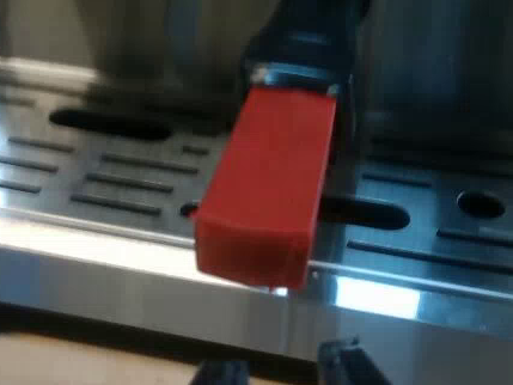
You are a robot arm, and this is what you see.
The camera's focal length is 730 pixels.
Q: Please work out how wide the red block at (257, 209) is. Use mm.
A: About 20 mm
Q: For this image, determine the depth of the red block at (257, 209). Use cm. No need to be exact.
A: About 13 cm
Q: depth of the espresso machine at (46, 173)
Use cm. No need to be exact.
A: About 30 cm
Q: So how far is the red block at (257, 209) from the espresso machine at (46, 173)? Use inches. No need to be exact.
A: About 8 in
